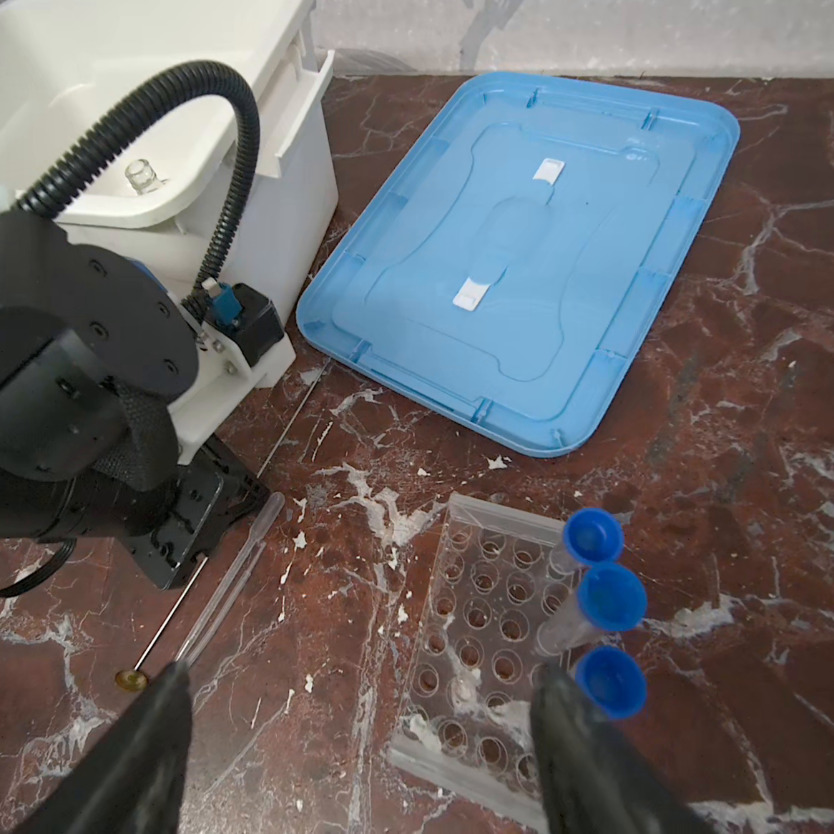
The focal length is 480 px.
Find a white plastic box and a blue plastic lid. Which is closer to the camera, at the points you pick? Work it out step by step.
White plastic box: pixel (64, 48), depth ≈ 44.5 cm
Blue plastic lid: pixel (488, 290), depth ≈ 38.2 cm
Comparison: 38.2 < 44.5
Answer: blue plastic lid
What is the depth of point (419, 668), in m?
0.282
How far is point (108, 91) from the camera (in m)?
0.465
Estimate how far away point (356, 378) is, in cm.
38.1
